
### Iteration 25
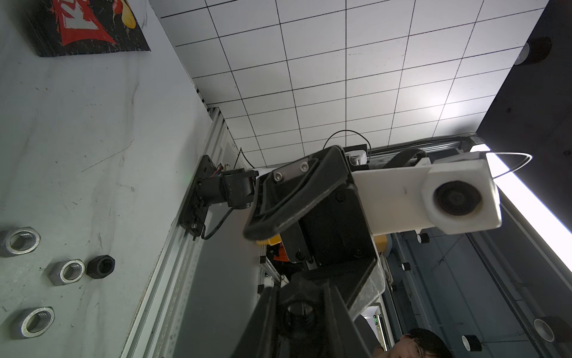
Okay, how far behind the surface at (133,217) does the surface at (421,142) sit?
The range offset of the surface at (421,142) beyond the surface at (133,217) is 495 mm.
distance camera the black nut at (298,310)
The distance from the camera to the black nut at (298,310) is 83 mm.
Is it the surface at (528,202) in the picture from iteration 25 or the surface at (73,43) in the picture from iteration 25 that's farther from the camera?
Measured from the camera, the farther of the surface at (528,202) in the picture from iteration 25 and the surface at (73,43) in the picture from iteration 25 is the surface at (528,202) in the picture from iteration 25.
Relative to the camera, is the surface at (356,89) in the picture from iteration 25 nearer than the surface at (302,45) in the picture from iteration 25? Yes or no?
no

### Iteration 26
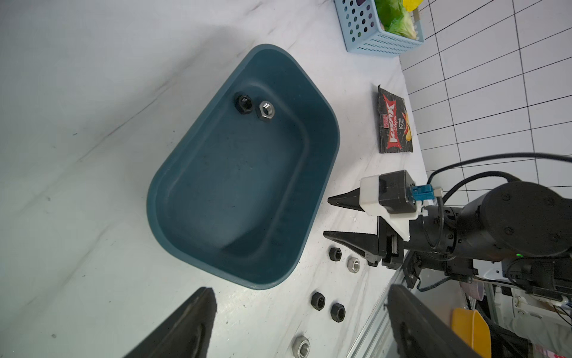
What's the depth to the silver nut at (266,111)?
The silver nut at (266,111) is at a depth of 293 mm.
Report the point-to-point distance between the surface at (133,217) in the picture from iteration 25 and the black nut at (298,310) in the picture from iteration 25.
The distance of the surface at (133,217) in the picture from iteration 25 from the black nut at (298,310) in the picture from iteration 25 is about 345 mm.
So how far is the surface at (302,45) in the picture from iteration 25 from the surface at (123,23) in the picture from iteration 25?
As the crow flies, the surface at (302,45) in the picture from iteration 25 to the surface at (123,23) in the picture from iteration 25 is 391 mm.
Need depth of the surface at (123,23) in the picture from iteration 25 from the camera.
The distance from the camera to the surface at (123,23) in the picture from iteration 25 is 323 mm.
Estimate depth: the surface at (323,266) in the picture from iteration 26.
The estimated depth of the surface at (323,266) in the picture from iteration 26 from the camera is 345 mm.
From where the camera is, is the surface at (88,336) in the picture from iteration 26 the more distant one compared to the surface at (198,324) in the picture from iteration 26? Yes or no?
yes
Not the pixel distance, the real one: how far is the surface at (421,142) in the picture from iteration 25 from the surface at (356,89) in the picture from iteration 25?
The distance separating the surface at (421,142) in the picture from iteration 25 and the surface at (356,89) in the picture from iteration 25 is roughly 371 mm.
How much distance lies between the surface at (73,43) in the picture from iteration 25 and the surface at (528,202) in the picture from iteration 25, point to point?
The estimated distance from the surface at (528,202) in the picture from iteration 25 to the surface at (73,43) in the picture from iteration 25 is 987 mm.
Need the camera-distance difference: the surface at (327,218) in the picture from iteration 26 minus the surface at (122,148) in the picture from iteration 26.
The extra depth of the surface at (327,218) in the picture from iteration 26 over the surface at (122,148) in the picture from iteration 26 is 172 mm.
